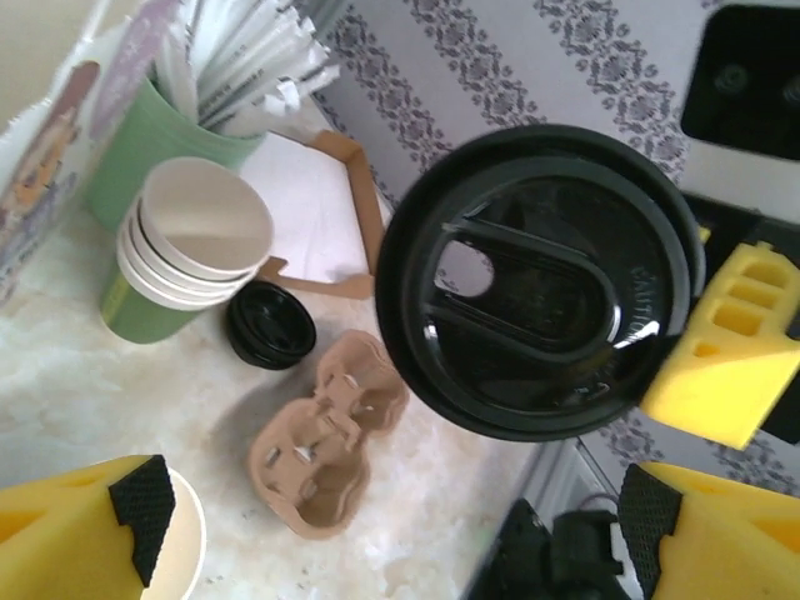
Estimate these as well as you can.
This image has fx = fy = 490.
Please work out how wide the takeout coffee is. Roughly is fine.
Answer: Maybe 8 centimeters.
